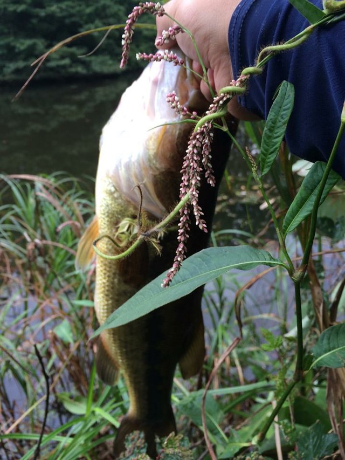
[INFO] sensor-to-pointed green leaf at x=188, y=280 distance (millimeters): 429
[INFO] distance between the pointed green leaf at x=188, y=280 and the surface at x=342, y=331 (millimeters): 132
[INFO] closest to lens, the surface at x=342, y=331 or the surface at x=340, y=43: surface at x=340, y=43
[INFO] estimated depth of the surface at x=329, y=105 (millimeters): 438
